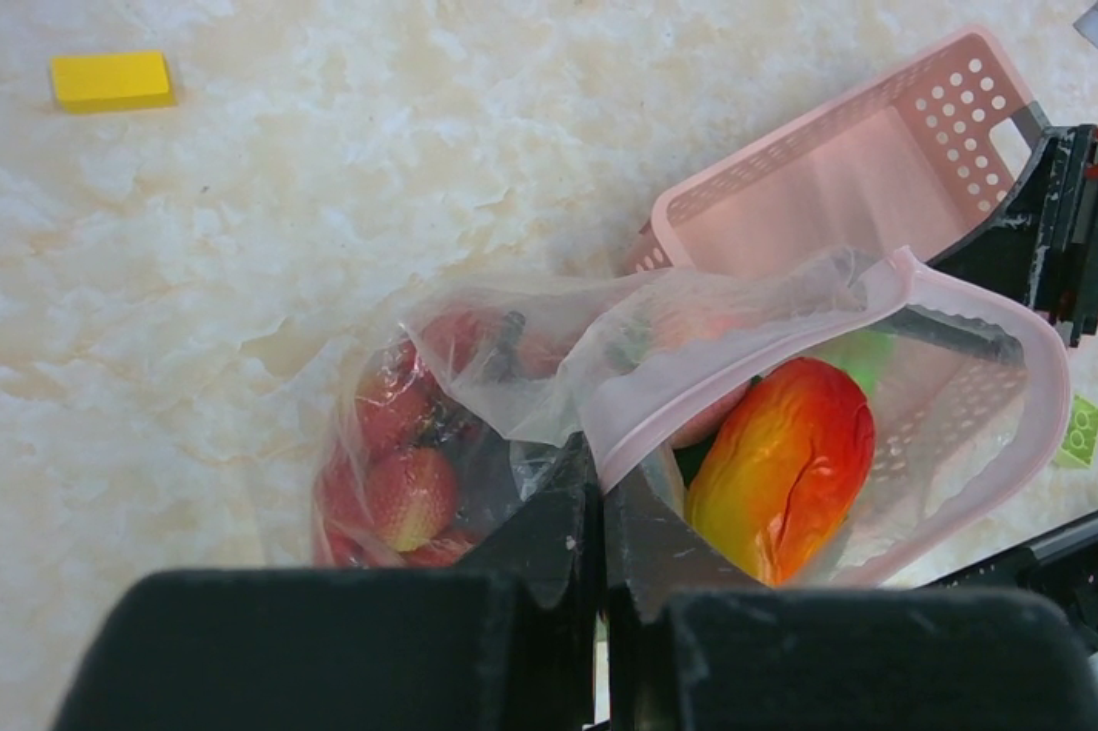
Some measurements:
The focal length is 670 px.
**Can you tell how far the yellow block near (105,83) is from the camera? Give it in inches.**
13.3 inches

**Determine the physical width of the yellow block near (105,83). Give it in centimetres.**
2.8 centimetres

